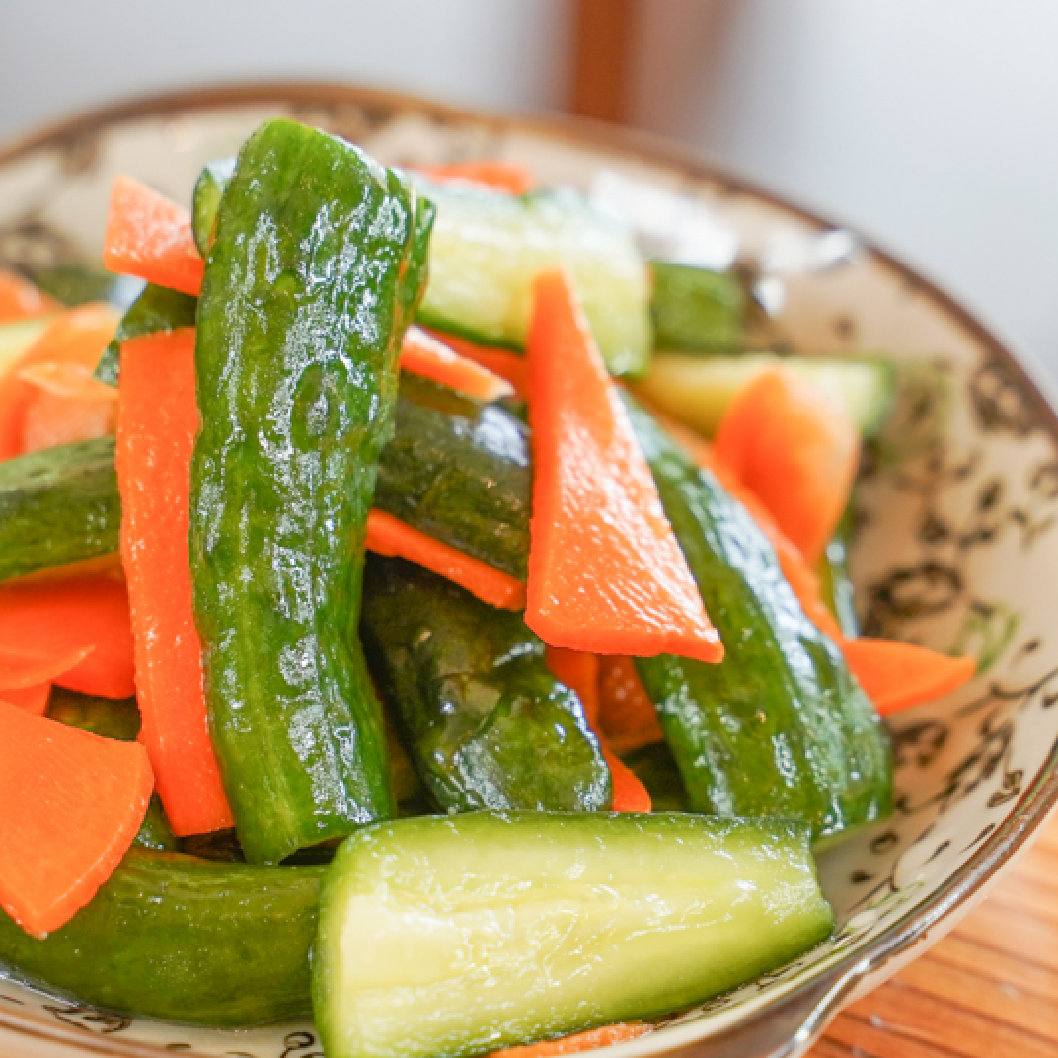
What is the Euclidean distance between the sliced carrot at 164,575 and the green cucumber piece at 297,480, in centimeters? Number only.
1.7
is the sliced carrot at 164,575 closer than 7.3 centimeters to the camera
Nope
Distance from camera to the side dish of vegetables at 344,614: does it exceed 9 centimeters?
Yep
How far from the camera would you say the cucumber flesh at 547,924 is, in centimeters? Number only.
16.4
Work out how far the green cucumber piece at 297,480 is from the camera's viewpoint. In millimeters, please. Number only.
175
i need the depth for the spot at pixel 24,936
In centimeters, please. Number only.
17.4
